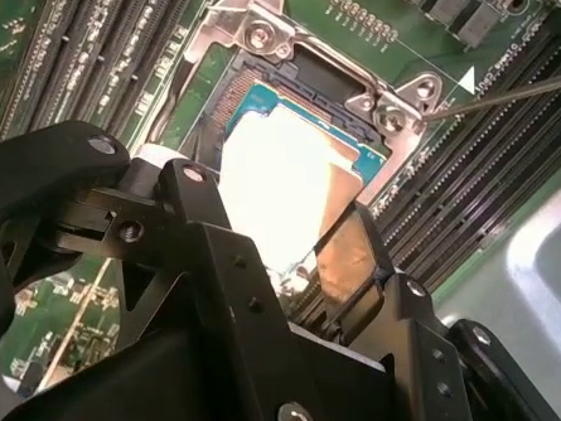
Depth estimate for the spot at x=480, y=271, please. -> about 185 mm
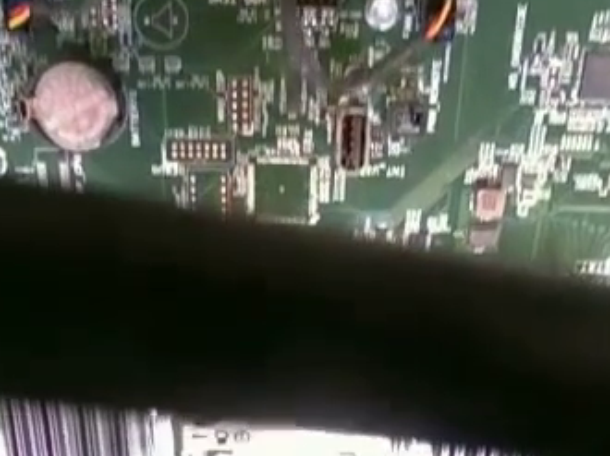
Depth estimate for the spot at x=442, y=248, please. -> about 187 mm
